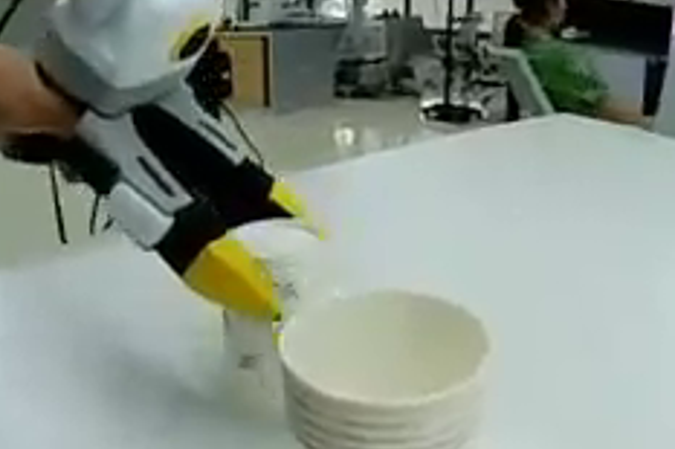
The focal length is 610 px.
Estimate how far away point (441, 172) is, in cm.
79.3
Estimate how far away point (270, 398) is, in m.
0.336
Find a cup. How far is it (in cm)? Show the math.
Pixel: (380, 369)
Opposite edges: (303, 446), (478, 423)
Apparent size = √((478 − 303)² + (446 − 423)²) = 177 px
True size ≈ 6.0 cm
Distance from the camera = focal length × true size ÷ apparent size = 610 × 6.0 ÷ 177 = 20.7 cm
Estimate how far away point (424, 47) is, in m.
5.247
